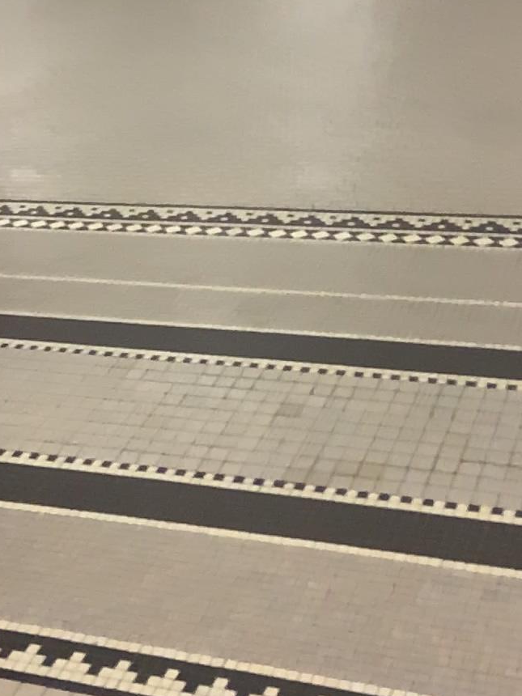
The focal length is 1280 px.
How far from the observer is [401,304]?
304cm

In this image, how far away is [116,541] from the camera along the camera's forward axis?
2.33 meters

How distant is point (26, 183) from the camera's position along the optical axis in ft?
13.3

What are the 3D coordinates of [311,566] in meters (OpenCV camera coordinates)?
(0.08, 0.36, 2.21)

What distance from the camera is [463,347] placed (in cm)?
282

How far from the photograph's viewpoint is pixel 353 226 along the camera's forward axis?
3.48 meters

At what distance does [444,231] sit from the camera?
3.38m

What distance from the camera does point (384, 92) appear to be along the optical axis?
445cm

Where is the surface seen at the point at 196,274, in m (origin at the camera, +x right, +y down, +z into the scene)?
(-0.17, -0.19, 3.33)

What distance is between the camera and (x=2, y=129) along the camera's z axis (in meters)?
4.50

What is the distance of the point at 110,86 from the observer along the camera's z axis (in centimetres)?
481

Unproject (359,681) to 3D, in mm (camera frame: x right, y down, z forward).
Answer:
(144, 482, 1944)
